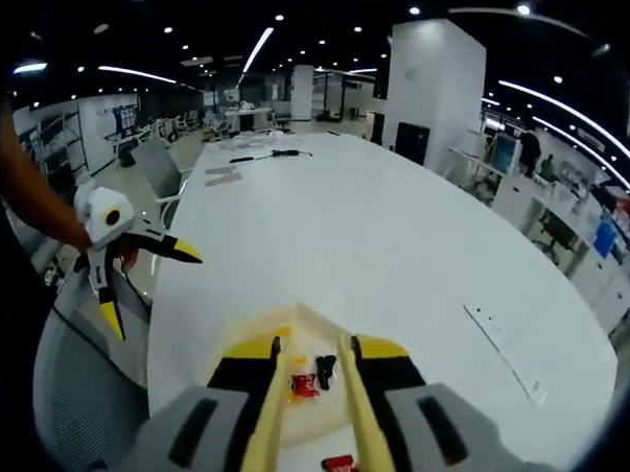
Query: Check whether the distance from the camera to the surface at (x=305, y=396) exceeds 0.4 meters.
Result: No
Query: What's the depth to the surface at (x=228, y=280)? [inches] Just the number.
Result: 15.4
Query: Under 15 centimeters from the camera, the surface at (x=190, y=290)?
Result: No
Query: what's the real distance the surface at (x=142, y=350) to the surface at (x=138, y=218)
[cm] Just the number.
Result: 22.5
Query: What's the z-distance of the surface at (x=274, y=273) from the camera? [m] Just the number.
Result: 0.416
